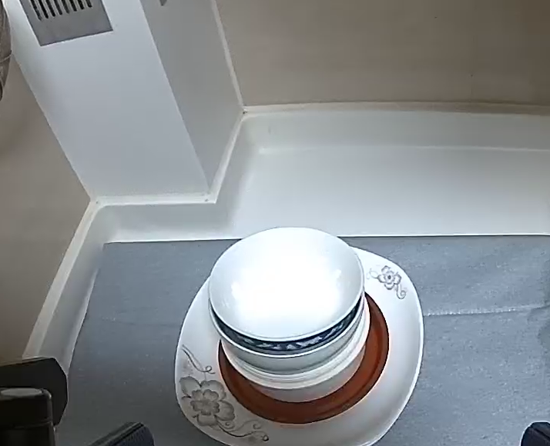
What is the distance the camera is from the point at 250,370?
43.6 cm

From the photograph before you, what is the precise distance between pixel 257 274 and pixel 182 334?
0.383 ft

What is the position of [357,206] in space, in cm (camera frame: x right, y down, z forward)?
(8.9, -1.8, 62.2)

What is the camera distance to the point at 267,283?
43.2 centimetres

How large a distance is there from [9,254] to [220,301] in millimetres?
221

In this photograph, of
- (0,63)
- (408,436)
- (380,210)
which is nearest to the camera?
(0,63)

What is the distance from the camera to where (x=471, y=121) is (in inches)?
24.66

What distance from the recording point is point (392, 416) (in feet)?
1.38

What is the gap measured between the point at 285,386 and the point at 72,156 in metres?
0.33

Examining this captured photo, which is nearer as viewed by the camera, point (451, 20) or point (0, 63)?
point (0, 63)

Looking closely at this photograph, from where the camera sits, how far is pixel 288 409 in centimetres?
44.3

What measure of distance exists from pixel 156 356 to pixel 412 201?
0.31 m

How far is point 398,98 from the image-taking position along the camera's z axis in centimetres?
64.0

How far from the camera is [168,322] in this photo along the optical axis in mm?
562

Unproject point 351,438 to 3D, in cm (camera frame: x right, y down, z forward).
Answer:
(5.7, 16.6, 42.2)

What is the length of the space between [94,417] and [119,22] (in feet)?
1.17

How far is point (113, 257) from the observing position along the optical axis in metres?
0.62

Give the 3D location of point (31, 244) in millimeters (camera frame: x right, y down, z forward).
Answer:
(-238, 16, 530)

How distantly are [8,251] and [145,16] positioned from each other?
24.0 cm

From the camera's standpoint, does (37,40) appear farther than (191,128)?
No

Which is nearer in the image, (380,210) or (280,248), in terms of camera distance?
(280,248)

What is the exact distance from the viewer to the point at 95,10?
448 millimetres

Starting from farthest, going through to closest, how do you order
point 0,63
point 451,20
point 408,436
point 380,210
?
point 380,210
point 451,20
point 408,436
point 0,63
